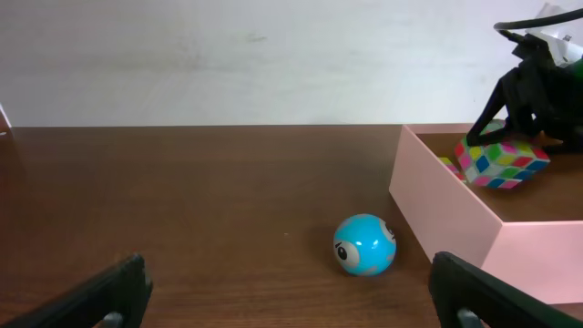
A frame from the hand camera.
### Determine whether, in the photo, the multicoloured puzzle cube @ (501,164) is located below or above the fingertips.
The multicoloured puzzle cube @ (501,164) appears above the fingertips in the photo.

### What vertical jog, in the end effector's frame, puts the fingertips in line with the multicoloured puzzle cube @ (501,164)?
Move the gripper 6.4 centimetres down.

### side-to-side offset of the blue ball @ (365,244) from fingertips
My estimate is 6.6 centimetres right.

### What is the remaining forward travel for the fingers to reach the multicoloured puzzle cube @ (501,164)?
20.8 centimetres along the approach axis.

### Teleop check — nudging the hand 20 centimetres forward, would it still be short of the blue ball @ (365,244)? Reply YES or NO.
NO.

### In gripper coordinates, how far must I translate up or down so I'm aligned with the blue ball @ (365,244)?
Move 10.8 centimetres down.

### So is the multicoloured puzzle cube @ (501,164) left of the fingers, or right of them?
For the multicoloured puzzle cube @ (501,164), it's right.

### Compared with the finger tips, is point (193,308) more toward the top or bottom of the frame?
Point (193,308) is nearer the bottom of the frame than the finger tips.

